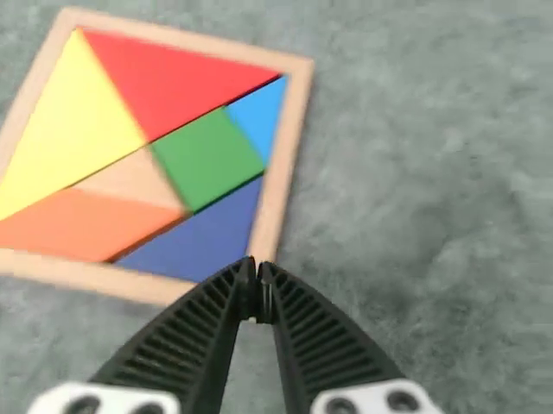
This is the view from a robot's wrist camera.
> Work out which of the spot at pixel (x=495, y=22) and the spot at pixel (x=70, y=101) is closer to the camera.
a) the spot at pixel (x=495, y=22)
b) the spot at pixel (x=70, y=101)
b
> Checking: how far is the spot at pixel (x=479, y=276) from my camera right now?
a) 80 millimeters
b) 161 millimeters
c) 229 millimeters
d) 114 millimeters
b
> Please verify whether the lens is less than 400 millimeters from the spot at pixel (x=362, y=116).
a) No
b) Yes
b
> Is the separation between the spot at pixel (x=151, y=153) and the camera under 70 millimeters?
a) Yes
b) No
b
> Taking depth into account, what's the distance between the spot at pixel (x=495, y=22) and the spot at pixel (x=70, y=101)?
a) 209 millimeters
b) 105 millimeters
a
> Give the 3D distance separating the spot at pixel (x=486, y=255) and the spot at pixel (x=151, y=153).
a) 36 millimeters
b) 146 millimeters
c) 73 millimeters
d) 18 millimeters
b
